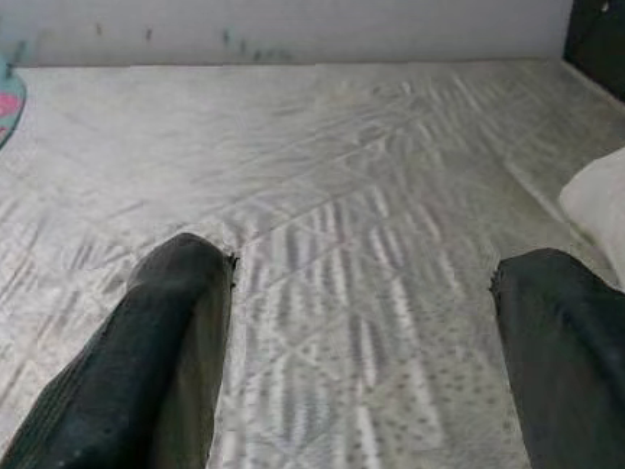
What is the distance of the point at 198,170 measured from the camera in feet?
3.29

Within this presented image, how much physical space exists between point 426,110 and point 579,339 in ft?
3.92

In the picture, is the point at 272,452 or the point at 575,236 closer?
the point at 272,452

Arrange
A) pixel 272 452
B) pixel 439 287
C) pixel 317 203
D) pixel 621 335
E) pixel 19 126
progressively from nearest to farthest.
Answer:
pixel 621 335 < pixel 272 452 < pixel 439 287 < pixel 317 203 < pixel 19 126

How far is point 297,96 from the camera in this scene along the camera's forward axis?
1295mm

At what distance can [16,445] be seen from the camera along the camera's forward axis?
2.38 inches

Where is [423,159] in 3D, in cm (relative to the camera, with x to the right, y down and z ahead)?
(19.4, -13.1, 103.7)

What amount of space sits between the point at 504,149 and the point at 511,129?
95 millimetres

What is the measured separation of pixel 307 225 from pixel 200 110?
49.3cm

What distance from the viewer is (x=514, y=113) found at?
1.21 m

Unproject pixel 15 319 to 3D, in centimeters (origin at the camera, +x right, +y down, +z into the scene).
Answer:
(-34.7, 9.9, 68.7)

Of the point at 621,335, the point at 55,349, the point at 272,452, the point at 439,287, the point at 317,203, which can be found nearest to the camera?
the point at 621,335

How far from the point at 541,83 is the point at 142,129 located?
0.89 meters

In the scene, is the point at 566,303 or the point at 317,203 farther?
the point at 317,203

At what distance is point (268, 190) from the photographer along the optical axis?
3.101 feet

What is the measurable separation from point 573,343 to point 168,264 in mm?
55

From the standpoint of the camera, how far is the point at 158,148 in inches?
42.37

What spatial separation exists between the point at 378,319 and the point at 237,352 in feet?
0.55

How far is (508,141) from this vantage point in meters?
1.10

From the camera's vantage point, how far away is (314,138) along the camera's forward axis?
1.11 m

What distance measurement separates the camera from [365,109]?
4.035ft

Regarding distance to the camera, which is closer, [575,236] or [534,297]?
[534,297]

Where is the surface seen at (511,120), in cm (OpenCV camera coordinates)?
(39.7, -22.7, 117.7)
